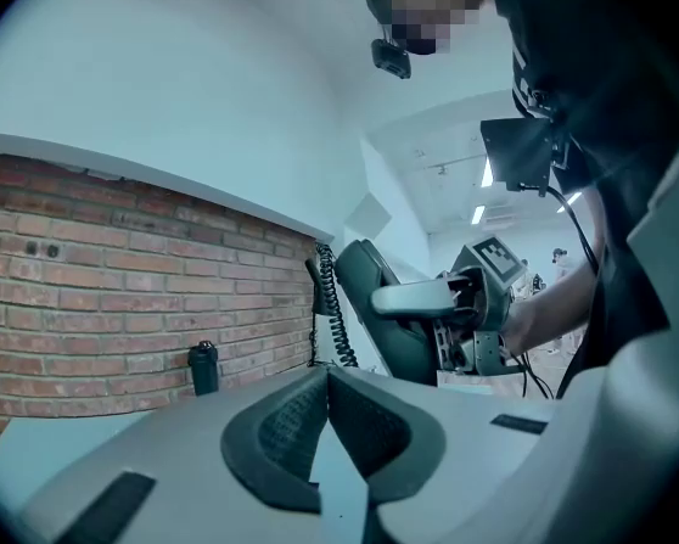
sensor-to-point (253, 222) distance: 0.697 meters.
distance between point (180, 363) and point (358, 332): 0.788 meters.
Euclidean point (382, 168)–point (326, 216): 0.619 meters.
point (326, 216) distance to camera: 0.911 meters.
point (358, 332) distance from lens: 0.940 meters.
